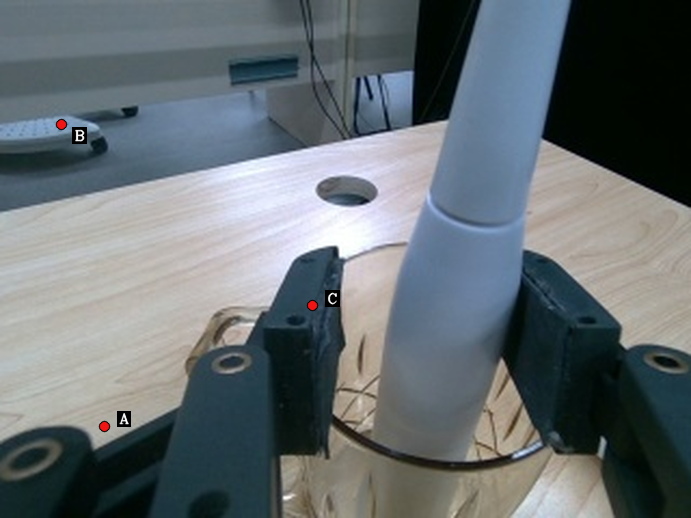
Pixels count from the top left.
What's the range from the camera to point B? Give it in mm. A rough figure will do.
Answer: 1550
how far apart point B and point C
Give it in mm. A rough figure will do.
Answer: 1785
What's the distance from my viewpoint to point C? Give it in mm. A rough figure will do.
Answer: 80
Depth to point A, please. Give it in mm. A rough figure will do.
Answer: 207
